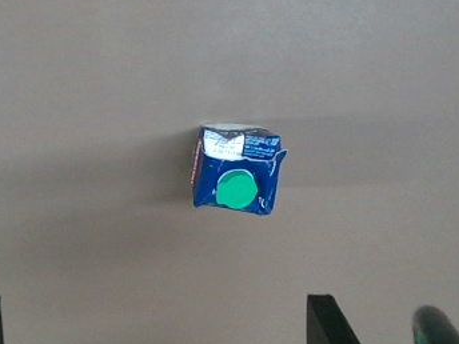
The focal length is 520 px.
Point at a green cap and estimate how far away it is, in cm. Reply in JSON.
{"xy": [236, 187], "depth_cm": 42.6}
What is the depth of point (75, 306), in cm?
66.1
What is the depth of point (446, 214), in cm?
62.0
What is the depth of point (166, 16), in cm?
62.0
